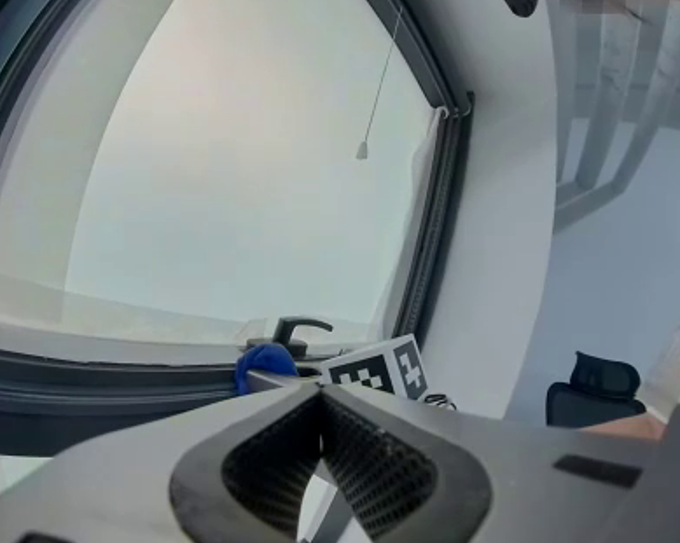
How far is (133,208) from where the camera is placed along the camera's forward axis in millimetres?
225

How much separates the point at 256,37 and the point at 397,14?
33.7cm

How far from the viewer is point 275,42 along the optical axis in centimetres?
29.2

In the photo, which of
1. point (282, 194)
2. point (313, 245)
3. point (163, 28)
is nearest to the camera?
point (163, 28)

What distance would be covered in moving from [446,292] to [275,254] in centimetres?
50.0

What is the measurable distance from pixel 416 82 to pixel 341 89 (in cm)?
34.4

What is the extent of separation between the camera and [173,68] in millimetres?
210

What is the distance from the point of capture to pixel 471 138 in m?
0.719

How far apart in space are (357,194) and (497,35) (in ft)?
1.916

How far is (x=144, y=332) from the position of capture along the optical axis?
261 mm

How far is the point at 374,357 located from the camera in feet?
0.723

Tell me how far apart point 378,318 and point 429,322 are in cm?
14.4

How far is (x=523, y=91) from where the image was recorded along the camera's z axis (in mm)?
619

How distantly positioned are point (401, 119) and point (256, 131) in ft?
1.382

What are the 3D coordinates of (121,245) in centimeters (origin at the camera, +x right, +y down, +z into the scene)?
(-22.8, -2.4, 22.3)

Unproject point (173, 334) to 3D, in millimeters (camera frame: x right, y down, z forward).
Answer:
(-206, 82, 291)

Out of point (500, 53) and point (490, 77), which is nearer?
point (500, 53)

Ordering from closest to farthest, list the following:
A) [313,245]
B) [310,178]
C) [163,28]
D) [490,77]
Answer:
1. [163,28]
2. [310,178]
3. [313,245]
4. [490,77]

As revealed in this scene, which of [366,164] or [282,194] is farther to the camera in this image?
[366,164]

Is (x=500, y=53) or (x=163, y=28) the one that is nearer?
(x=163, y=28)

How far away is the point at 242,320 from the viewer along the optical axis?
0.369 m

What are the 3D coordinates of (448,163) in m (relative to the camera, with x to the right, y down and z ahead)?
(0.315, -0.306, 0.697)

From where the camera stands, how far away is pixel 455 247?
2.303 ft
